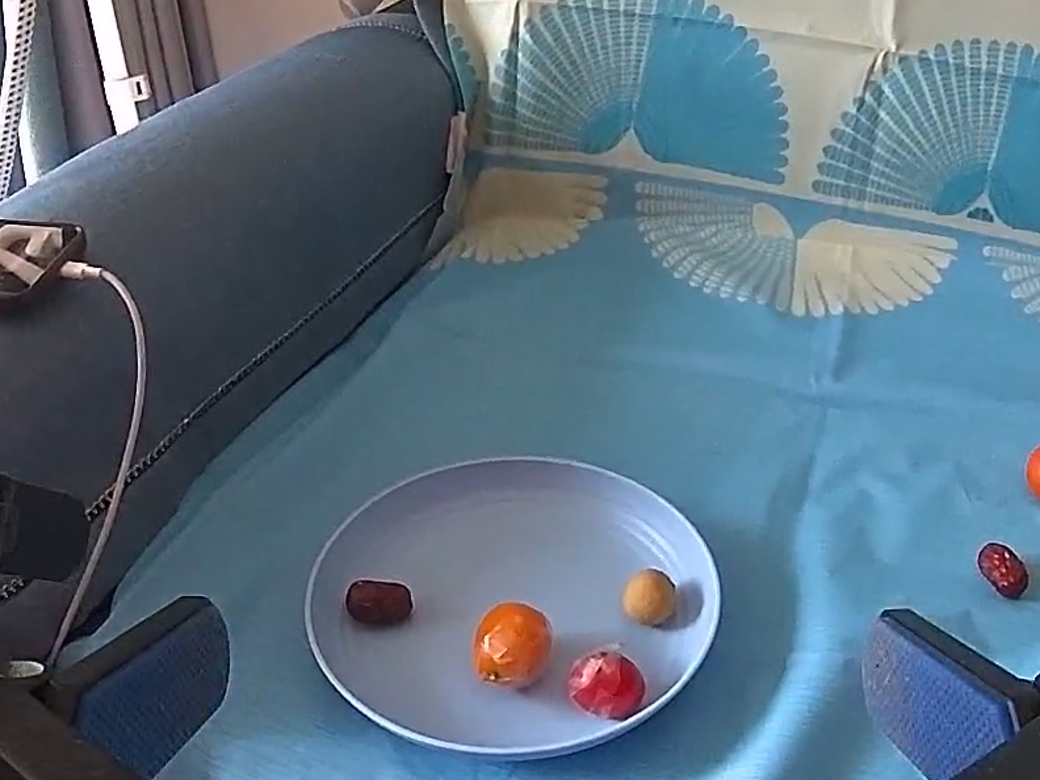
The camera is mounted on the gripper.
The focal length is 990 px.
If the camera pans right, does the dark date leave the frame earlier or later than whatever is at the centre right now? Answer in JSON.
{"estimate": "later"}

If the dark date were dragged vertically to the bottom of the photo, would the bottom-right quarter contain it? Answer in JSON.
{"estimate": "yes"}

